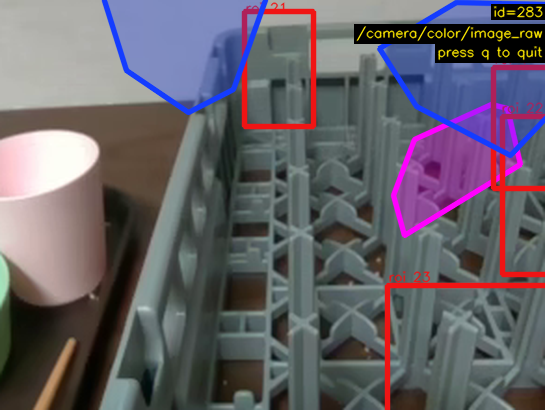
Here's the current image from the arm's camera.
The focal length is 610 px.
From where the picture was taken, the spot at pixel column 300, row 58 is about 48.0 cm away.
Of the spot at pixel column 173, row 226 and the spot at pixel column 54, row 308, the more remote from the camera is the spot at pixel column 54, row 308.
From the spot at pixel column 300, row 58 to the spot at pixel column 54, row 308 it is 26.5 cm.
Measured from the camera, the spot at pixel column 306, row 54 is 47.8 cm away.
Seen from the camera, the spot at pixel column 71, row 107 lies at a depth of 61.1 cm.
